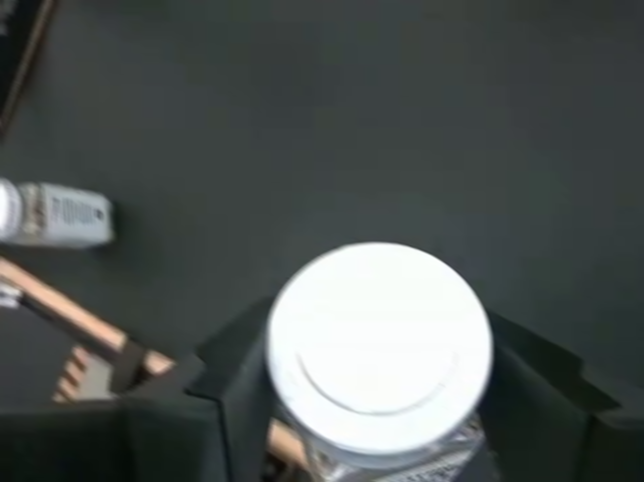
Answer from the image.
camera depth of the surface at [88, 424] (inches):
1.4
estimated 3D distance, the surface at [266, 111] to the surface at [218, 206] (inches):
3.7
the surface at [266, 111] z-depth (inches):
15.0
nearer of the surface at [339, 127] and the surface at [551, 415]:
surface at [551, 415]
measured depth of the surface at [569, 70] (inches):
12.1
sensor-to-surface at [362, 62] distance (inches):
14.0
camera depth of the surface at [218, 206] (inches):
15.3
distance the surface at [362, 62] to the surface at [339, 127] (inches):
2.2
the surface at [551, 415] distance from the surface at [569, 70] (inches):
12.5
